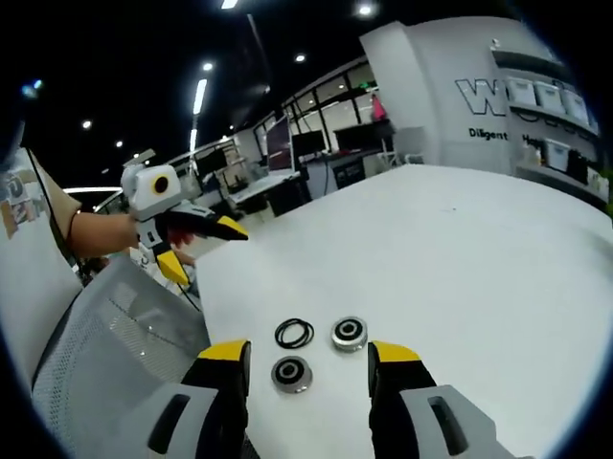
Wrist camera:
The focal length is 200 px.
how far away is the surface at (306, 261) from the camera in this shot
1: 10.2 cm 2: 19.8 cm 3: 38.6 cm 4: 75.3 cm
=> 3
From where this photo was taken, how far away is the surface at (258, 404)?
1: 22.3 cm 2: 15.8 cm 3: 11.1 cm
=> 2
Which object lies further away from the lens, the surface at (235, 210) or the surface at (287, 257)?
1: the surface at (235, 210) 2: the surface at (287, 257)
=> 1
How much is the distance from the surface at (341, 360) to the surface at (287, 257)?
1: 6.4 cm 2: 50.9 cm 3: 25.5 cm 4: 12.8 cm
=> 3
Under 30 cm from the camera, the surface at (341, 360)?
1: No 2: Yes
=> 2
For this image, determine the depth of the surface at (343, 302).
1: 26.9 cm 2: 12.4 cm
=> 1
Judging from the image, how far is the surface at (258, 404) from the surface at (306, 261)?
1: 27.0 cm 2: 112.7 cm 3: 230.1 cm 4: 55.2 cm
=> 1
